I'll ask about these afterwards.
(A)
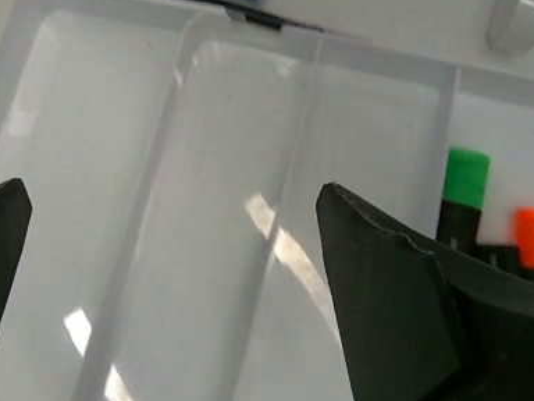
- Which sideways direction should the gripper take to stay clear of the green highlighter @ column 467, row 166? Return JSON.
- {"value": "left"}
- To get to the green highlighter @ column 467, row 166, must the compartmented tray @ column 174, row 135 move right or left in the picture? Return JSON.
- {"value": "right"}
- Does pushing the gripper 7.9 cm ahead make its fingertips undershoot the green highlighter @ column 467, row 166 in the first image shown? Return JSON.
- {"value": true}
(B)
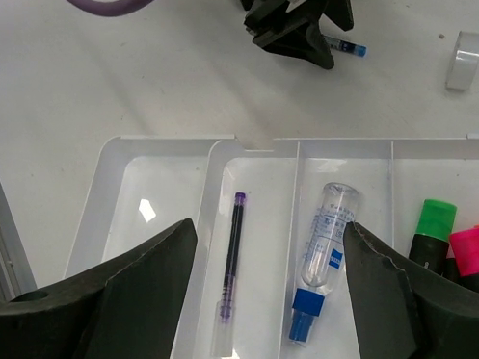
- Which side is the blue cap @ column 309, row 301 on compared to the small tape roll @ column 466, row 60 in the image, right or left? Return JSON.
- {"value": "left"}
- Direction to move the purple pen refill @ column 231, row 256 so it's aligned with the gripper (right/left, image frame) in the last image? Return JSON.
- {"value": "right"}
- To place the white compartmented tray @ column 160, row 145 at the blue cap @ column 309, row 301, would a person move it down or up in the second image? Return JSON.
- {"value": "down"}
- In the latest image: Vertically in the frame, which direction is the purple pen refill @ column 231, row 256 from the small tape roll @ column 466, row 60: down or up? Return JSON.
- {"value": "down"}
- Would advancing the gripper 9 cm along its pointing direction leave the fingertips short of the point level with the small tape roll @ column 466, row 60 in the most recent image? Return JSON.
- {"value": true}
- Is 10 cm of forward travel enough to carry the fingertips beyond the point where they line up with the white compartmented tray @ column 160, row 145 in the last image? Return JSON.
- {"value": false}
